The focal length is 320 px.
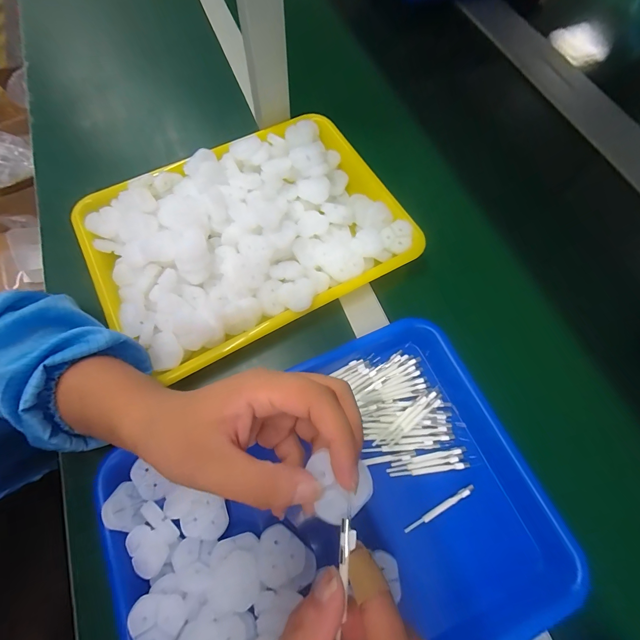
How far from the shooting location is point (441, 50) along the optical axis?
2.354 feet

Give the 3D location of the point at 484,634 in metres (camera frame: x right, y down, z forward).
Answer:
(0.119, 0.228, 0.241)

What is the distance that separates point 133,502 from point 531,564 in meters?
0.323

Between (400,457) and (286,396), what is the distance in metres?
0.164

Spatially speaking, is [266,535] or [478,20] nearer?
[266,535]

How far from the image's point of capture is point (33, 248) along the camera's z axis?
2.249 ft

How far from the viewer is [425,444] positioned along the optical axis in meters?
0.298

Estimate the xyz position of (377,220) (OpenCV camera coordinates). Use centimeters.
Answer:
(6.5, -11.3, 36.7)

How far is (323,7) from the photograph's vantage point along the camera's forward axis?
78.7 centimetres

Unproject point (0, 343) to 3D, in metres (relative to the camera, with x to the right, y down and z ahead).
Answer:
(-0.225, 0.016, 0.223)

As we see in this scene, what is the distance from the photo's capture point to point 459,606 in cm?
25.9

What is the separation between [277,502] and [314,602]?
0.048 metres

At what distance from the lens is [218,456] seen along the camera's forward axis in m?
0.173

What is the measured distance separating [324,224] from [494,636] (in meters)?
0.375

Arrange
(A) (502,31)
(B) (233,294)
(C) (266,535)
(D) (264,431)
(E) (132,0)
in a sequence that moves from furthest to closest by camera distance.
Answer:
(A) (502,31)
(E) (132,0)
(B) (233,294)
(C) (266,535)
(D) (264,431)

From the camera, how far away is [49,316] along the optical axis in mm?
251

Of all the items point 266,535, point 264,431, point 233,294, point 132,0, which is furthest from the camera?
point 132,0

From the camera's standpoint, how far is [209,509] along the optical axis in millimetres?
264

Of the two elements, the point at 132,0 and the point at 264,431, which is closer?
the point at 264,431

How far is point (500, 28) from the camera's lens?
2.216 feet

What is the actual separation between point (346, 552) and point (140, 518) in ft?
0.622

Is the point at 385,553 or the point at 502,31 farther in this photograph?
the point at 502,31

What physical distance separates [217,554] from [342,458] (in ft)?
0.521
